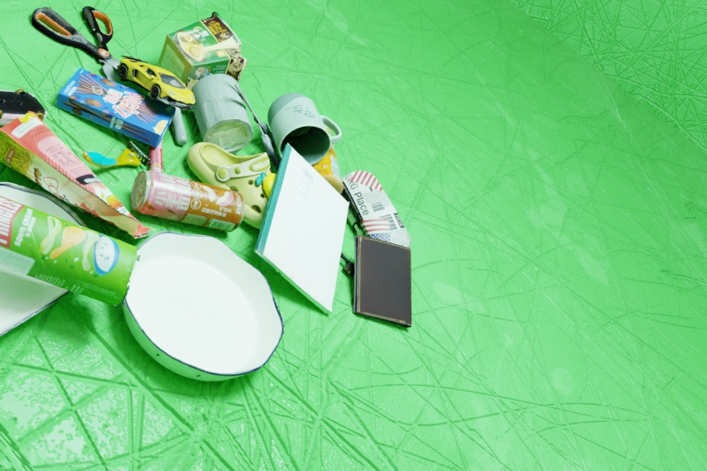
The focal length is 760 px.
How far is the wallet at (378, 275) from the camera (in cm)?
110.5
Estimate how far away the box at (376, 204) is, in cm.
119.8
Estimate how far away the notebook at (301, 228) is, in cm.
107.4
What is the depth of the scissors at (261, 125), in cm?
119.7
